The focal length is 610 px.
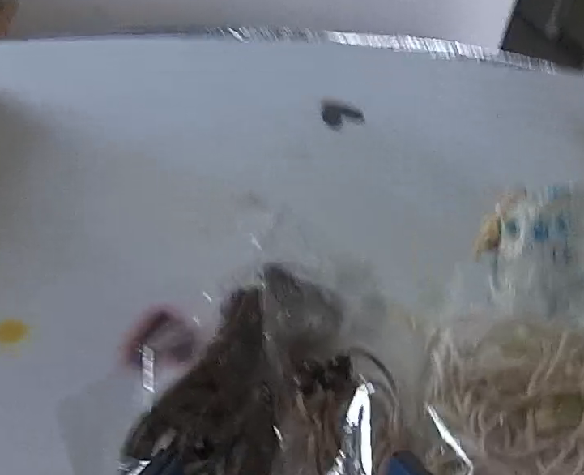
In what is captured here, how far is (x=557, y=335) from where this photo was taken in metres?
0.210

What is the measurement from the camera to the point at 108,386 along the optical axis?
0.210 meters

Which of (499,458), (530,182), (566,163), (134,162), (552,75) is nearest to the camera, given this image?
(499,458)

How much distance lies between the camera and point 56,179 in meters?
0.291

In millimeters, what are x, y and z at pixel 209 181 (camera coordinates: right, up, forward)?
(-42, 28, 305)

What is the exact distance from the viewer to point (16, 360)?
211mm

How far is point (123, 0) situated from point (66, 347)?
111.4 centimetres

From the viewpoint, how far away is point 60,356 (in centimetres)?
21.5

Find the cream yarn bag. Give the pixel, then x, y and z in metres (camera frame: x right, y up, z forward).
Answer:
(515,389), at (0.076, -0.050, 0.191)

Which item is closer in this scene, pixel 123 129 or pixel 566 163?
pixel 123 129

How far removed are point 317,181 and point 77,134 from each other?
13.6 centimetres

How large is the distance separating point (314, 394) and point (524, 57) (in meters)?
2.672

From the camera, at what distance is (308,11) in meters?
1.260

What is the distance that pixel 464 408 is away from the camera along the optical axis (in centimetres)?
18.7

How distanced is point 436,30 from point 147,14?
0.653 m

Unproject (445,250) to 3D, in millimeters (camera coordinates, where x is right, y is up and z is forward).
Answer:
(76, -5, 293)

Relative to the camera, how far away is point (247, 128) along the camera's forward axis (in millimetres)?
345

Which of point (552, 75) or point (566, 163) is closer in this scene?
point (566, 163)
